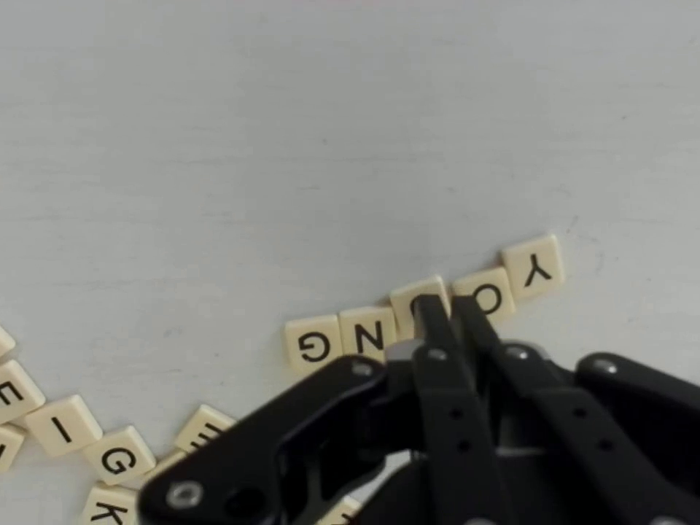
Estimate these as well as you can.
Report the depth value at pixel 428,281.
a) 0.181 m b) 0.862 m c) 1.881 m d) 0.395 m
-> a) 0.181 m
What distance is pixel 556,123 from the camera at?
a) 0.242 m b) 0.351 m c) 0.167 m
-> c) 0.167 m
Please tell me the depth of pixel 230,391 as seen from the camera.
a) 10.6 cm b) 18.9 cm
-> b) 18.9 cm
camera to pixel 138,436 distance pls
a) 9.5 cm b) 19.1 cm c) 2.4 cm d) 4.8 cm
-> b) 19.1 cm
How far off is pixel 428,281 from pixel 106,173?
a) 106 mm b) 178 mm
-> a) 106 mm
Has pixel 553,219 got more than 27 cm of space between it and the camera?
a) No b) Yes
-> a) No
